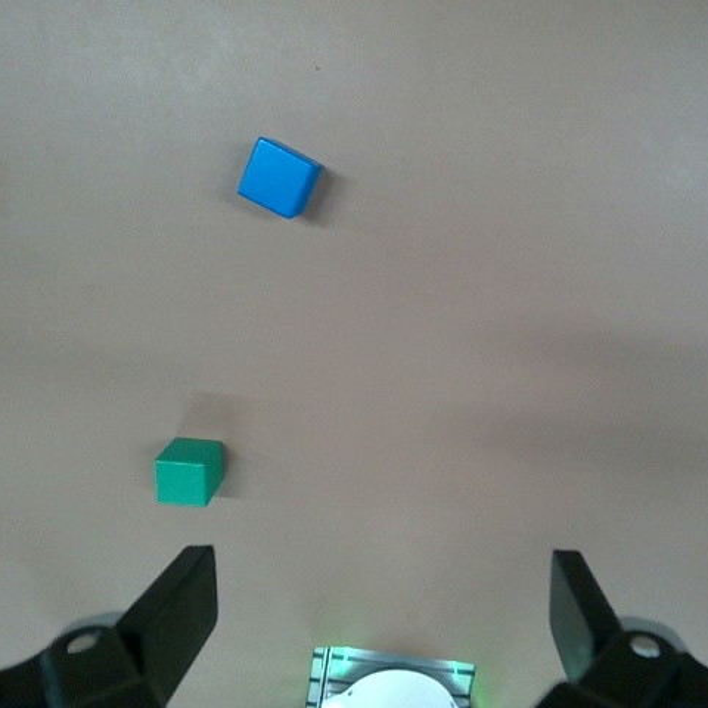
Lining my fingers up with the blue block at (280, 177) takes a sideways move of 106 millimetres left.
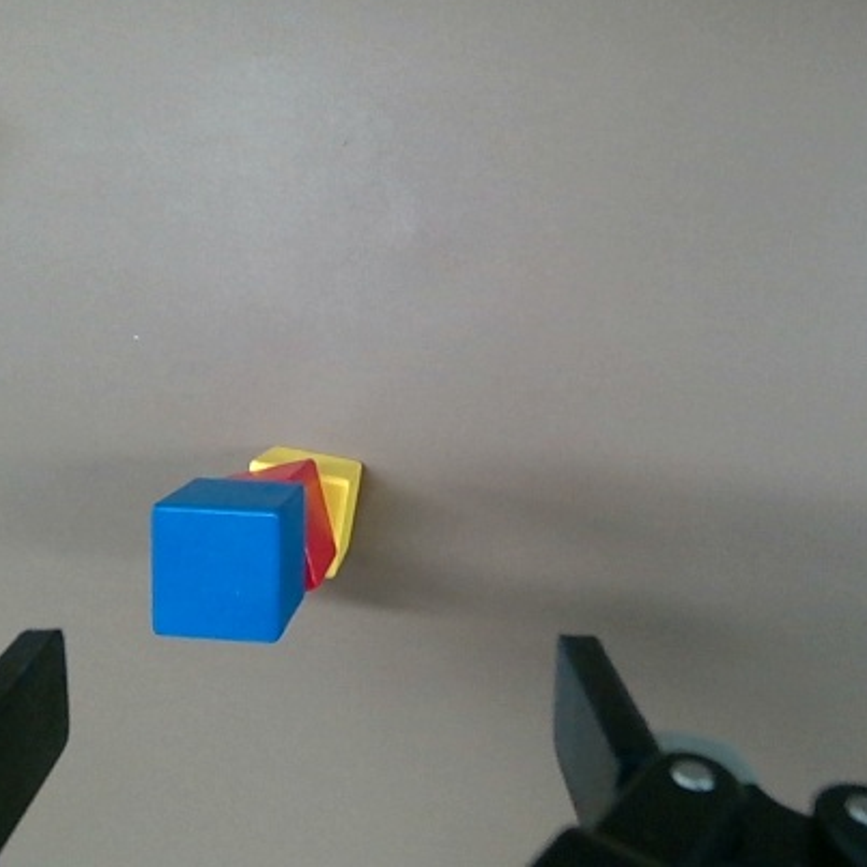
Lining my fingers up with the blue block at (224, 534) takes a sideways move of 42 millimetres left.
